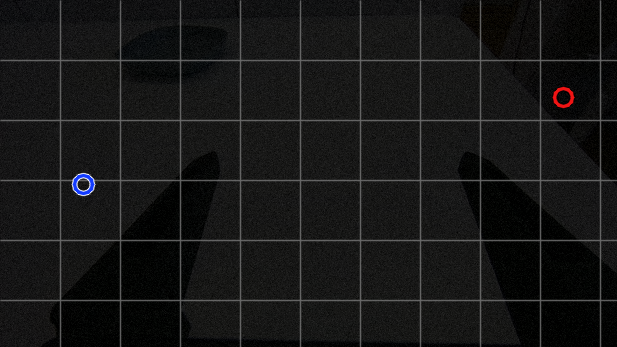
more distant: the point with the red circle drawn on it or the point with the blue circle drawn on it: point with the red circle drawn on it
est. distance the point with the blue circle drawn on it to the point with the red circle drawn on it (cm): 152.4
